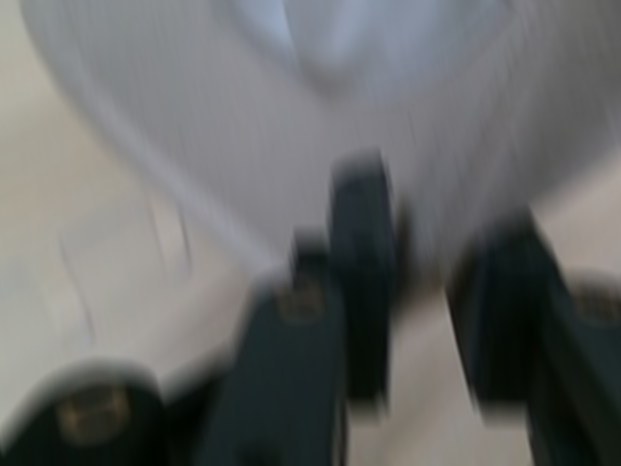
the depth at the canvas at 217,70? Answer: 0.191 m
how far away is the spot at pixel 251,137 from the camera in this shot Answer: 0.185 m
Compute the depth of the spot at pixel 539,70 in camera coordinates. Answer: 0.068 m
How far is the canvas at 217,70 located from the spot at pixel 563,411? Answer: 0.154 m
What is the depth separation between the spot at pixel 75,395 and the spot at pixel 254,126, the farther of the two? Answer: 0.121 m
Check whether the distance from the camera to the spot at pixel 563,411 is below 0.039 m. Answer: nope
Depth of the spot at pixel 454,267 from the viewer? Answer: 0.092 m
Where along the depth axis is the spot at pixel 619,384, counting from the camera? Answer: 0.058 m
